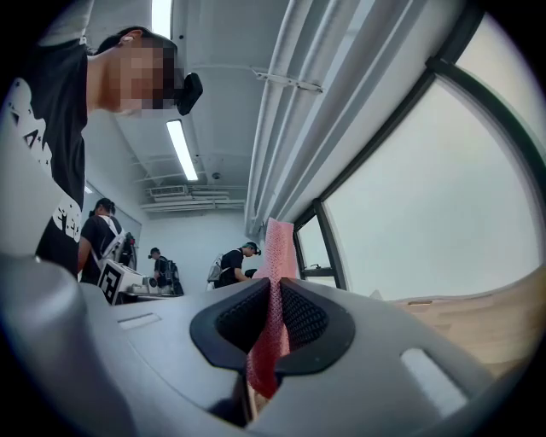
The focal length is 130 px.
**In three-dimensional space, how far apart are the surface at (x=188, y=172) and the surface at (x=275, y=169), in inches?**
69 inches

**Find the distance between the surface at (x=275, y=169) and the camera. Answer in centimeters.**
125 centimeters

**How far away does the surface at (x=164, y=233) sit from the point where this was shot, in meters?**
2.60 meters

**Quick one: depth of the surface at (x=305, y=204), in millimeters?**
1681 millimeters

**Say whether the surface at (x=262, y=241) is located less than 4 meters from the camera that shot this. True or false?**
true

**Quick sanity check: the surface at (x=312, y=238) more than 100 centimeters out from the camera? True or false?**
true

